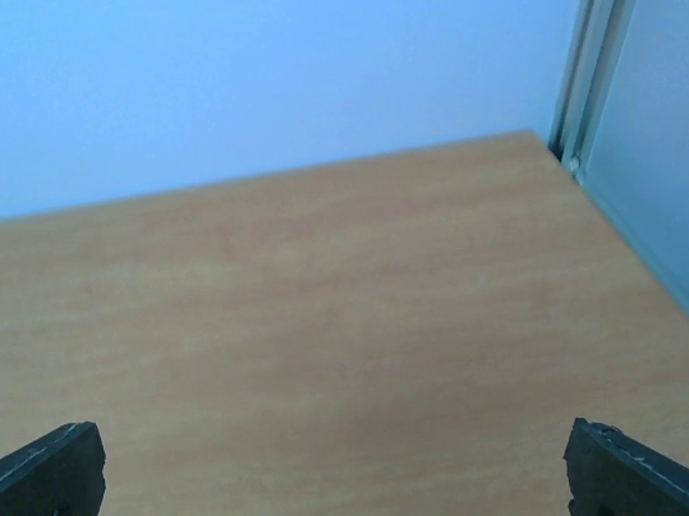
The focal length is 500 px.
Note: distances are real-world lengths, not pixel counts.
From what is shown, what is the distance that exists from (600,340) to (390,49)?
0.278m

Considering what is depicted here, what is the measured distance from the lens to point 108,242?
0.429 meters

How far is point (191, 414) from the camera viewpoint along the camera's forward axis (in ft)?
0.984

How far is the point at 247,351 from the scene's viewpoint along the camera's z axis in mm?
331

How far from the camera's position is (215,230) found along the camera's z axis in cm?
42.6

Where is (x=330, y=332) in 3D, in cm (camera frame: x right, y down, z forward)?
(-1.0, 5.0, 33.7)

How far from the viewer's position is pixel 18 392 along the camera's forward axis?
12.65 inches

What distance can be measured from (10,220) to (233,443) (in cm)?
34.3

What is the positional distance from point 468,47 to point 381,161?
12.2 centimetres

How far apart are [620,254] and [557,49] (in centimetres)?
19.7

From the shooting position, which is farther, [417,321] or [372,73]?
[372,73]

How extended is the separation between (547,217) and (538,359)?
0.140 meters

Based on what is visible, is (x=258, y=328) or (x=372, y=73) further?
(x=372, y=73)

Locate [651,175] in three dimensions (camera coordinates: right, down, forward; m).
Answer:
(0.233, -0.062, 0.387)

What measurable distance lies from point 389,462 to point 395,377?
0.179 ft

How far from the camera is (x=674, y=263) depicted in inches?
14.57

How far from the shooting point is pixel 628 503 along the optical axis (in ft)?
0.242

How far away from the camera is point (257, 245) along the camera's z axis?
40.8 cm

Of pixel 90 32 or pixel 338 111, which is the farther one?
pixel 338 111

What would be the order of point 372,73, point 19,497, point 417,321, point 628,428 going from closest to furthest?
point 19,497 < point 628,428 < point 417,321 < point 372,73

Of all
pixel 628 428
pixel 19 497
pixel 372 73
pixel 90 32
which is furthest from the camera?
pixel 372 73

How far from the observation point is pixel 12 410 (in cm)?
31.1

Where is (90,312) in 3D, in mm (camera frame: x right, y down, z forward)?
(-191, 41, 369)
